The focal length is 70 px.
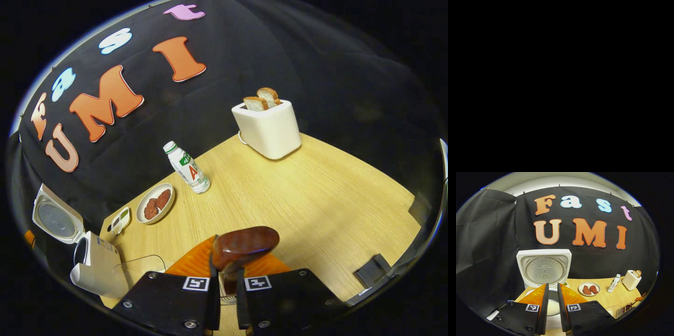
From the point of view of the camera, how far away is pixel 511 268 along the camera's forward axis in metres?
0.699

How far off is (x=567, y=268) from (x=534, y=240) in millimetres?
666

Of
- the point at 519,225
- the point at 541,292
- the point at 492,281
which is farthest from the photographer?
the point at 519,225

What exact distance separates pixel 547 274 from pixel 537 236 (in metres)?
0.608

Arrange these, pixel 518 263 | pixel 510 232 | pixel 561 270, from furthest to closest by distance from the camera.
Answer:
pixel 510 232 > pixel 561 270 > pixel 518 263

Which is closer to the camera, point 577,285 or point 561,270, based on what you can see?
point 561,270

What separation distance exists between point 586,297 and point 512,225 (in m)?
1.182

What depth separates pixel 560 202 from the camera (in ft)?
2.052

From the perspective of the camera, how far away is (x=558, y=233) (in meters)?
0.728

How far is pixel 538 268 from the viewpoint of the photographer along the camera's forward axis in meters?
0.311

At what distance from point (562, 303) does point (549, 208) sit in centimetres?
89.9

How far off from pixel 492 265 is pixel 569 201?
1107 millimetres

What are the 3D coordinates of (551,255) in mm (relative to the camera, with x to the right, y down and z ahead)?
(-53, 8, 292)

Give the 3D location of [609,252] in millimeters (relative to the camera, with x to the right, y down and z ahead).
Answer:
(492, -26, 701)

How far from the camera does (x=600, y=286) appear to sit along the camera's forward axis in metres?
0.577

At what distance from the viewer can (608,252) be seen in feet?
2.306

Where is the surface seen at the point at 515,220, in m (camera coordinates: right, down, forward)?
(-0.640, -0.530, 0.722)

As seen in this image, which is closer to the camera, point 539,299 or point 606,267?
point 539,299

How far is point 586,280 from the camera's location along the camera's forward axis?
698 mm

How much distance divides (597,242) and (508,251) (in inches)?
39.18

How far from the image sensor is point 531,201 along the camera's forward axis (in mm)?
649

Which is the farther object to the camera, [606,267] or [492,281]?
[606,267]

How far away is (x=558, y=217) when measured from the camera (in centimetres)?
68.0
